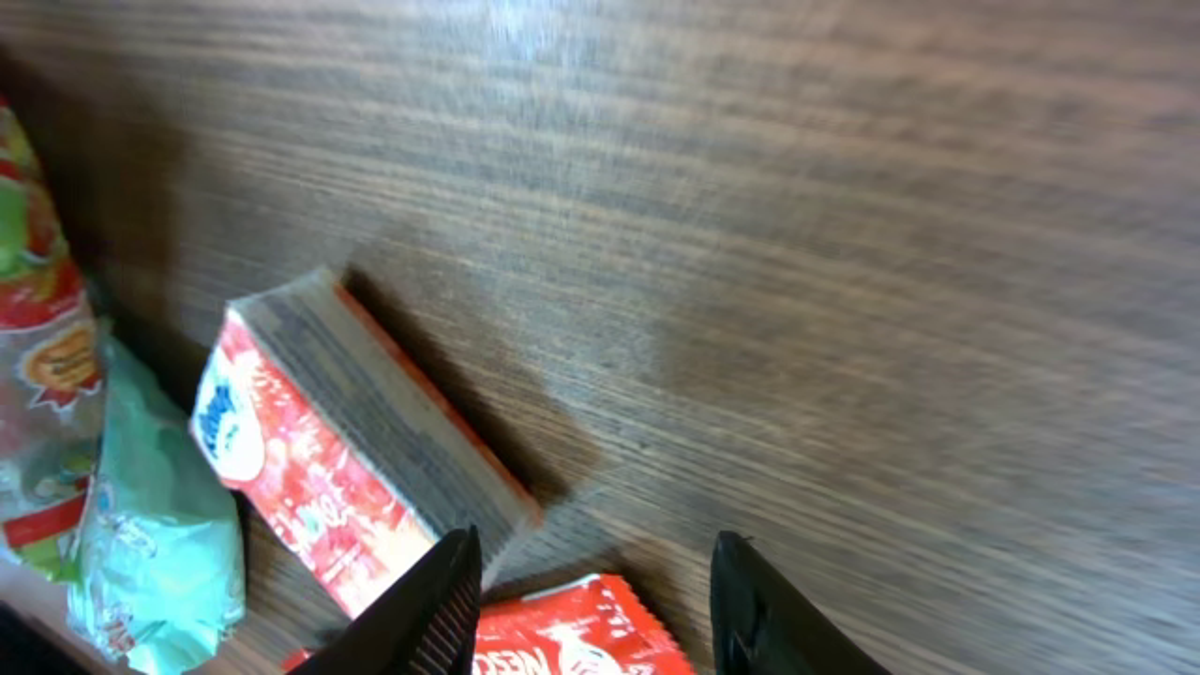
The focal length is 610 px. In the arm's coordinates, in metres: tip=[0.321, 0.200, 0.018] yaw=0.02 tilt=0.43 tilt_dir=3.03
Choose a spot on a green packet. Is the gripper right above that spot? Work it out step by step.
Green packet: at (156, 597)
Spot straight below the gripper: (655, 463)
Offset right in the image: about -0.143 m
Offset up in the image: about -0.070 m
Image right, in the arm's axes = (cos(yaw), sin(yaw)) = (cos(0.02), sin(0.02)) = (1.000, 0.020)
Image up, in the arm's axes = (-sin(yaw), cos(yaw)) = (-0.020, 1.000)
Move = offset right * image right + offset up * image up = -0.143 * (1.000, 0.020) + (-0.070) * (-0.020, 1.000) = (-0.142, -0.073) m
New position = tip + move = (0.321, 0.200) + (-0.142, -0.073) = (0.179, 0.127) m
Distance to move = sqrt((-0.142)^2 + (-0.073)^2) = 0.160 m
Lined up (within 0.02 m)? 0.160 >= 0.02, so no
